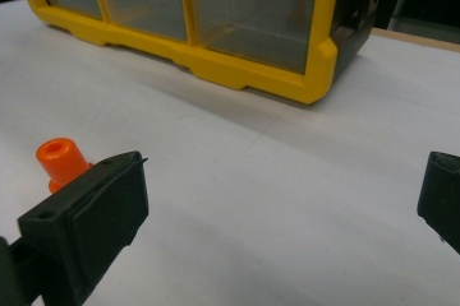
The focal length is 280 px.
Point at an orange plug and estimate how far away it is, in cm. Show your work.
Position in the image: (60, 158)
Edges: (45, 170), (76, 149)
Size in the image = √((76 − 45)² + (170 − 149)²) = 37 px
Actual size ≈ 1.8 cm
Depth = focal length × actual size ÷ size in the image = 280 × 1.8 ÷ 37 = 13.6 cm
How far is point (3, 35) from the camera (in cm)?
33.5
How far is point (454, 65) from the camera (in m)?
0.307
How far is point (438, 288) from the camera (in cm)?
13.1
